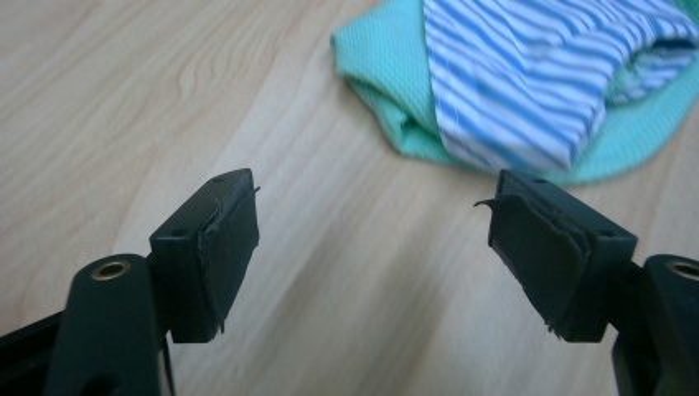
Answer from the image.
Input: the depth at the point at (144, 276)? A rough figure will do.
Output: 7 centimeters.
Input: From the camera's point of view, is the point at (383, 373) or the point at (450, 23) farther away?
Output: The point at (450, 23).
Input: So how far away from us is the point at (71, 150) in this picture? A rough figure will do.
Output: 14 centimeters.
